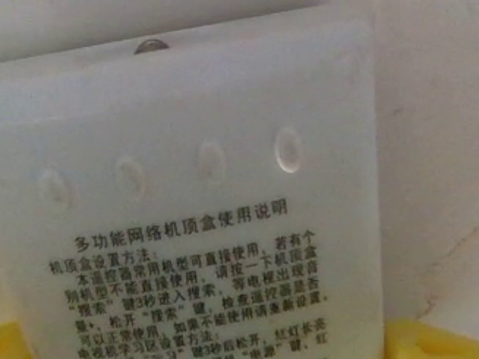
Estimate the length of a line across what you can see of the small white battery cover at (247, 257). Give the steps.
Real size ≈ 4.5 cm
Endpoints: (14, 298), (378, 235)
Apparent size = √((378 − 14)² + (298 − 235)²) = 369 px
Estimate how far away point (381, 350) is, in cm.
7.9
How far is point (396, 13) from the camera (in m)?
0.075
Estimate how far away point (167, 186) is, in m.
0.064
